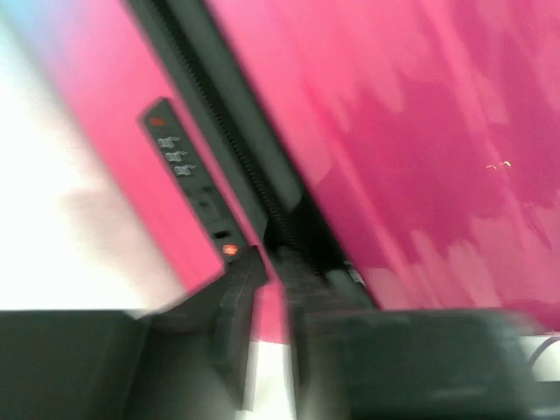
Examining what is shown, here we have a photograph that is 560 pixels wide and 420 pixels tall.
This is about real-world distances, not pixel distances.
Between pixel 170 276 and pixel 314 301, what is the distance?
160mm

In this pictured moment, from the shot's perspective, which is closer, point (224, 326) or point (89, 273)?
point (224, 326)

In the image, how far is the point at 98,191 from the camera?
201 millimetres

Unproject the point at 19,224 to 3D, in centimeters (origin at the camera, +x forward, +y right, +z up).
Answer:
(17.2, -13.3, -0.5)

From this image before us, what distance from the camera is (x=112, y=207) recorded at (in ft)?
0.673

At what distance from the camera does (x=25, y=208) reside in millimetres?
175

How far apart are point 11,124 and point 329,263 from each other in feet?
0.584

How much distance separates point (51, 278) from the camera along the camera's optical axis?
17.7 cm

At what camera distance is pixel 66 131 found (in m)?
0.194

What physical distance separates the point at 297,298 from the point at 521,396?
0.060m

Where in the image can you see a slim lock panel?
(188, 179)

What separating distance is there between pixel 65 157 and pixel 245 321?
156 mm

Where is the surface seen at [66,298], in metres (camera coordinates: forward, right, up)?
(0.180, -0.115, -0.044)

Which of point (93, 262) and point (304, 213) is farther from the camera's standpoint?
point (93, 262)

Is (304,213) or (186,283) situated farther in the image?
(186,283)

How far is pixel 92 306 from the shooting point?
0.188 m

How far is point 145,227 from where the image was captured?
212 mm

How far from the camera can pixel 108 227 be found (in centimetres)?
20.1
